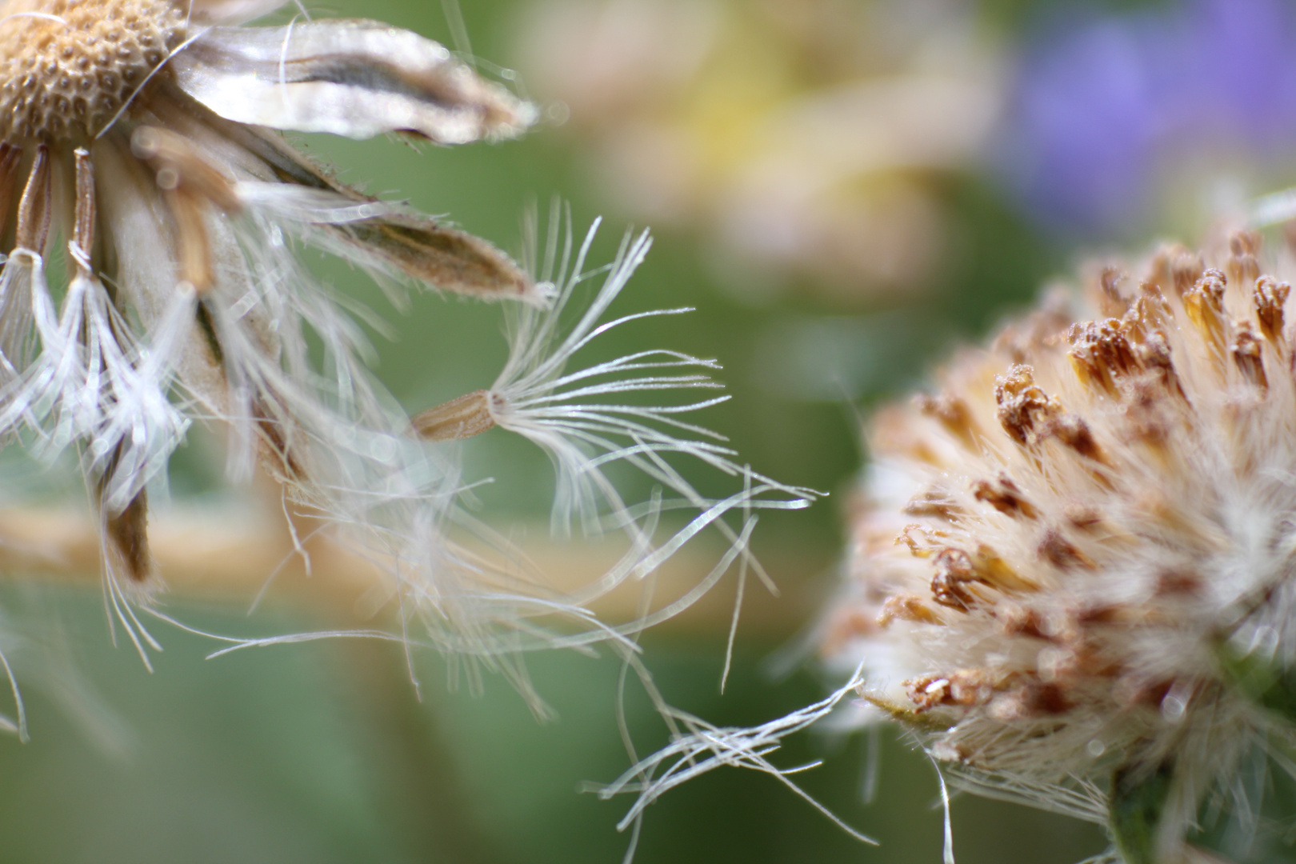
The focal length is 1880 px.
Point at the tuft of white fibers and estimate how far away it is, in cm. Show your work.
Pixel: (621, 424)
Edges: (532, 234), (706, 587)
Size in the image = √((706 - 532)² + (587 - 234)²) = 394 px
Real size ≈ 1.0 cm
Distance = focal length × real size / size in the image = 1880 × 1.0 / 394 = 4.8 cm
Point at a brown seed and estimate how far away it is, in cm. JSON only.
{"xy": [457, 418], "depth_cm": 4.5}
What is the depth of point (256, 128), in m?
0.045
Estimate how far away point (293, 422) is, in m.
0.045
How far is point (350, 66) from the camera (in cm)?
4.4
